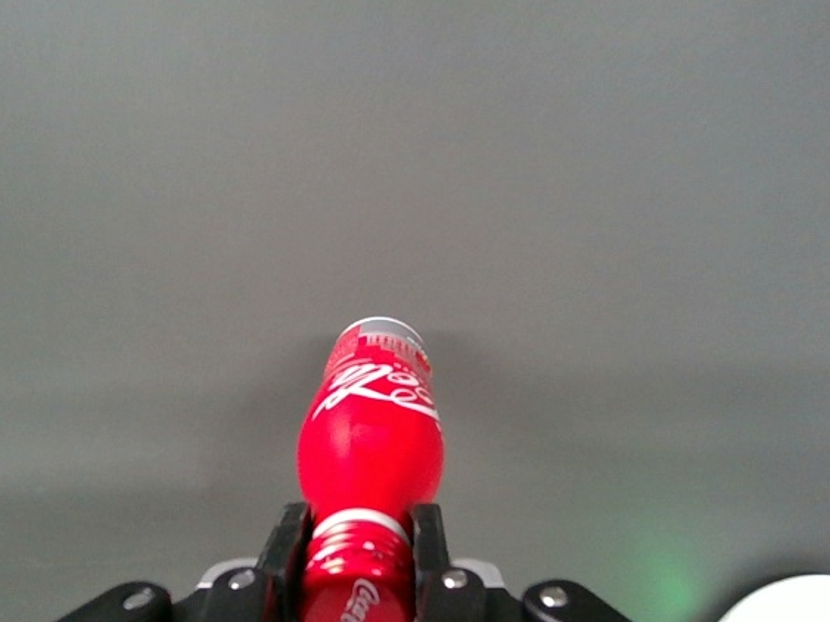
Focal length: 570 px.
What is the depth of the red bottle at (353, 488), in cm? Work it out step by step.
True size ≈ 4.3 cm
Endpoints: (301, 488), (435, 488)
Size in pixels = 435 − 301 = 134 px
Depth = focal length × true size / size in pixels = 570 × 4.3 / 134 = 18.3 cm
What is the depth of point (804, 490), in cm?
40.6
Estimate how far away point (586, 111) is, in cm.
32.8
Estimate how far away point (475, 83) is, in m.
0.32
